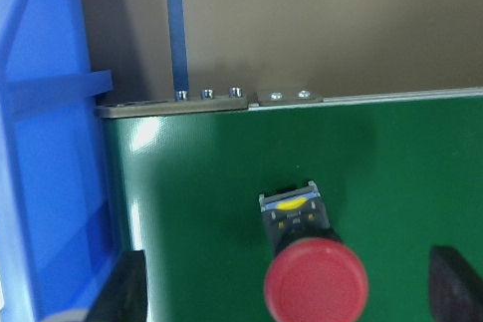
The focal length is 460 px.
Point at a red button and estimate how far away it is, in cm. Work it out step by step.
Location: (317, 286)
Endpoints: (265, 284), (367, 284)
Apparent size = 367 - 265 = 102 px
Real size ~ 4.3 cm
Distance = focal length * real size / apparent size = 460 * 4.3 / 102 = 19.4 cm
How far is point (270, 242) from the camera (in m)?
0.235
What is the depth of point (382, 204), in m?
0.244
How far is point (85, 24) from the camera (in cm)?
30.1
